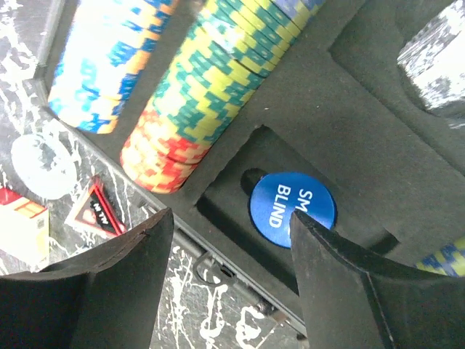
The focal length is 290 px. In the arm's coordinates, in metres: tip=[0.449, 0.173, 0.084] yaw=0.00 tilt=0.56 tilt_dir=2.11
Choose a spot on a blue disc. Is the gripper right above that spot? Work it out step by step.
Blue disc: pixel (283, 193)
Where the gripper would land: (242, 196)
Offset right in the image ≈ 0.024 m
Offset up in the image ≈ 0.006 m
Image right, in the arm's axes = (cos(yaw), sin(yaw)) = (cos(0.00), sin(0.00)) = (1.000, 0.000)
Image up, in the arm's axes = (-sin(yaw), cos(yaw)) = (0.000, 1.000)
Move = offset right × image right + offset up × image up = 0.024 × (1.000, 0.000) + 0.006 × (0.000, 1.000) = (0.024, 0.006) m
Target = tip + move = (0.449, 0.173) + (0.024, 0.006) = (0.473, 0.179) m
Distance to move = √(0.024² + 0.006²) = 0.025 m
Lined up (within 0.02 m)? 0.025 ≥ 0.02, so no
